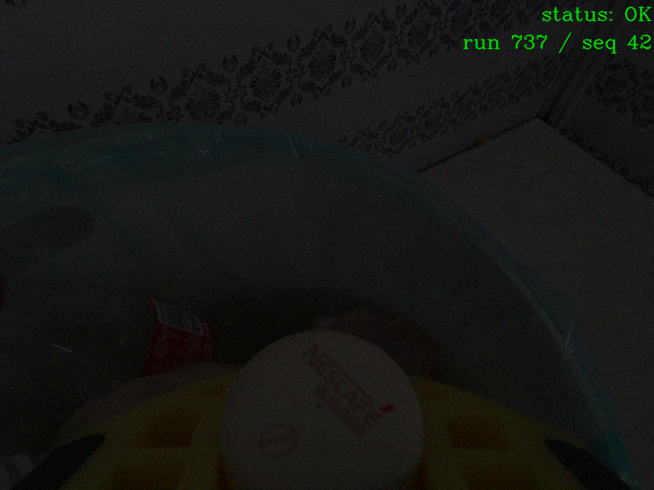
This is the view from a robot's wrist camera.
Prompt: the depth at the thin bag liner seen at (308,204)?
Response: ~0.187 meters.

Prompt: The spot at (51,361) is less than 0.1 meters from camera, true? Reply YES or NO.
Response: NO.

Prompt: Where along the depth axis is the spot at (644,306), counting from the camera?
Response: ~0.461 meters.

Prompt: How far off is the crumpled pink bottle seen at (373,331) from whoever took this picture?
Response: ~0.201 meters.

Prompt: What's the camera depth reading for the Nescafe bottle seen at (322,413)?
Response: ~0.060 meters.

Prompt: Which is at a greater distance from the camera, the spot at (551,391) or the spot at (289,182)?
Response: The spot at (289,182).

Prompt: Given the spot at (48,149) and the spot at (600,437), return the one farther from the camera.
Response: The spot at (48,149).

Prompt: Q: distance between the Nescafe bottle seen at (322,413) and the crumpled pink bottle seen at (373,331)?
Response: ~0.144 meters.

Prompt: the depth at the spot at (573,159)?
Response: ~0.602 meters.

